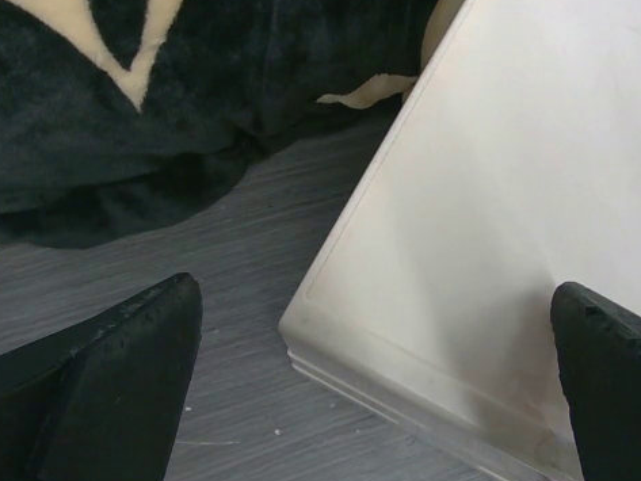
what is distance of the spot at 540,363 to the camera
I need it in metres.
0.14 metres
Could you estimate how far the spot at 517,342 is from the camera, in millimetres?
141 millimetres
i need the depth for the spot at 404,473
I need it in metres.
0.36 metres
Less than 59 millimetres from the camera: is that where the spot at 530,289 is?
nope
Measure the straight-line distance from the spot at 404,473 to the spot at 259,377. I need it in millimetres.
107 millimetres
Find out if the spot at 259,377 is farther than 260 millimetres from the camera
yep
